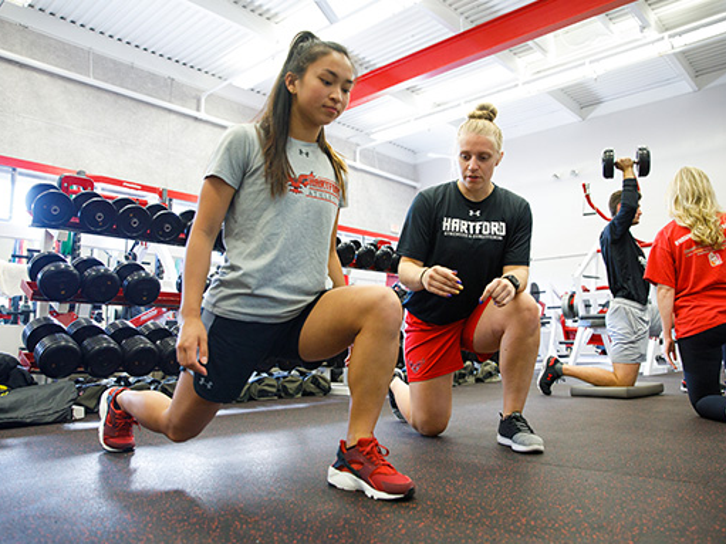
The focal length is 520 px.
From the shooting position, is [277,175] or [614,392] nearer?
[277,175]

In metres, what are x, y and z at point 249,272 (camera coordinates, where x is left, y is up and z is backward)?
(0.27, 0.00, -1.21)

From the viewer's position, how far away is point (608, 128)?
843cm

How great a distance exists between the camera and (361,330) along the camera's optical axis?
1.24m

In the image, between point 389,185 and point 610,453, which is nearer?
point 610,453

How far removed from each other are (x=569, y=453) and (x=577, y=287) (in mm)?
3386

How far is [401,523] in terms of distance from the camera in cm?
98

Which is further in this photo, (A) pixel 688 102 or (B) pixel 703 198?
(A) pixel 688 102

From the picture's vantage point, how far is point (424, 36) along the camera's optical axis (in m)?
6.60

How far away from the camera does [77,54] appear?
636cm

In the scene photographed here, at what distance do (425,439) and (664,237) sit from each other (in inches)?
54.9

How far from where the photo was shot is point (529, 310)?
166 cm

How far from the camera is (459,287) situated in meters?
1.43

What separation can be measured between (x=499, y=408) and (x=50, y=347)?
7.83ft

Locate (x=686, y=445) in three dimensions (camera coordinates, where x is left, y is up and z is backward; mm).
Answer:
(-1085, -580, -1704)

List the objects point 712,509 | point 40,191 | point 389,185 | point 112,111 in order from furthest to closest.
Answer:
point 389,185 → point 112,111 → point 40,191 → point 712,509

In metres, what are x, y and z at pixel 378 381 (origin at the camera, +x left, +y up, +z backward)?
(-0.04, -0.26, -1.24)

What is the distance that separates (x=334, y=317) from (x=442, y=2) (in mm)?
5565

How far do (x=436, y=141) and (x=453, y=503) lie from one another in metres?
9.57

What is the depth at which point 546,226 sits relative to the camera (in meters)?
8.95

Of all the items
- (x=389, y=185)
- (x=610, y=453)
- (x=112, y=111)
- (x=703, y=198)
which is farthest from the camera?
(x=389, y=185)

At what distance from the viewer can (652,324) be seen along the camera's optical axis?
3832 mm

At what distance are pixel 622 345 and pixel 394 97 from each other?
602 cm
